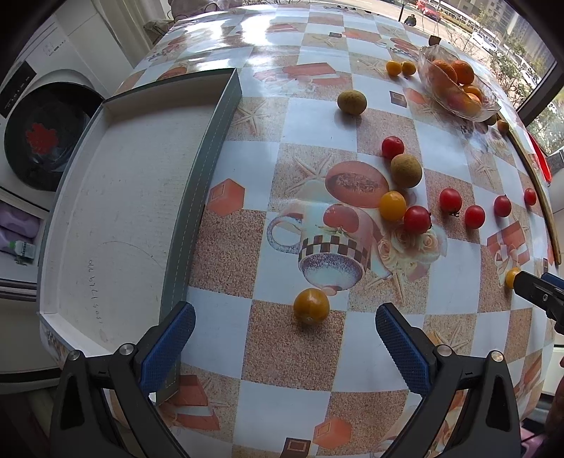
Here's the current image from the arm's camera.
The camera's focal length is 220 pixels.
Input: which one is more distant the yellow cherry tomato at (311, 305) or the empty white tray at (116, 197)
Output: The empty white tray.
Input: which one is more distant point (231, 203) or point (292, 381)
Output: Point (231, 203).
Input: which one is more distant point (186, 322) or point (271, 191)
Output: Point (271, 191).
